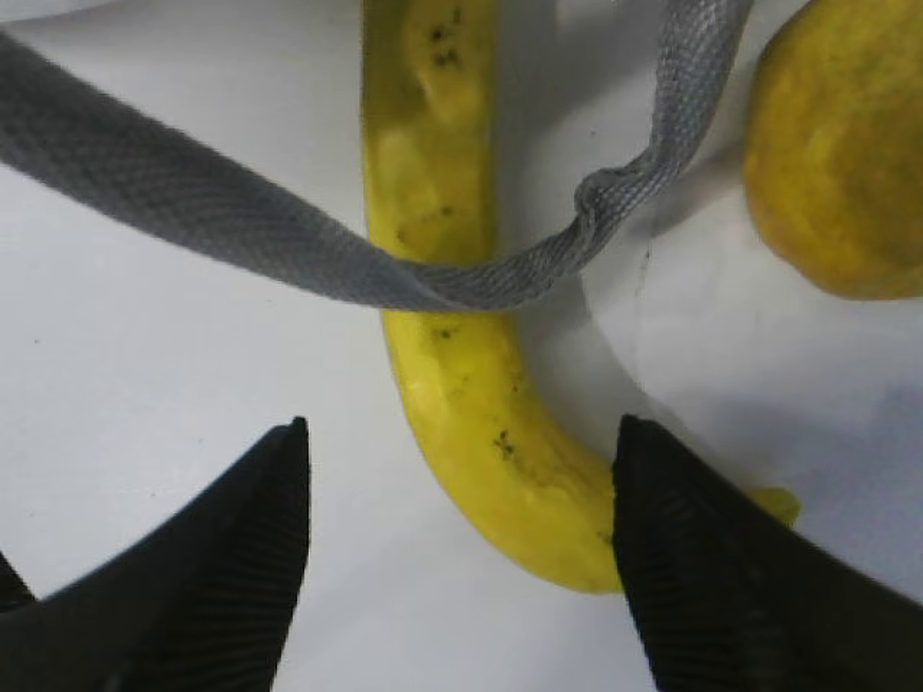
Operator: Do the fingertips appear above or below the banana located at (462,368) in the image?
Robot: below
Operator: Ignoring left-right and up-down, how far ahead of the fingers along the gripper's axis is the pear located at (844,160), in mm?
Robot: 44
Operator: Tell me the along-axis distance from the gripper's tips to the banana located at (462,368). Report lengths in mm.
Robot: 50
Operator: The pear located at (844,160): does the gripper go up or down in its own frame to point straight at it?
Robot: up
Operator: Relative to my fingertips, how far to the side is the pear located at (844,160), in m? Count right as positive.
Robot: 0.080
